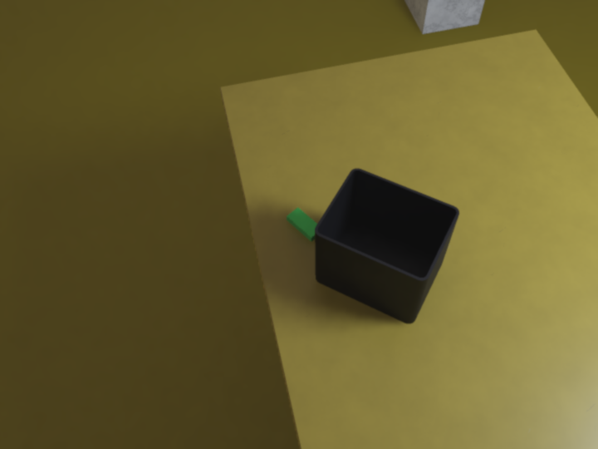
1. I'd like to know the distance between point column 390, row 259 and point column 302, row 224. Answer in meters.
0.17 m
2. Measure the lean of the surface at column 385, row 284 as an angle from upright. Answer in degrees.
0°
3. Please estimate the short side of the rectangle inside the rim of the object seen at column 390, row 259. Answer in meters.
0.14 m
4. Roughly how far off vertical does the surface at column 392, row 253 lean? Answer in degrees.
90°
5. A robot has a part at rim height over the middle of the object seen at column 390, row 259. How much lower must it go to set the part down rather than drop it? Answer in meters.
0.14 m
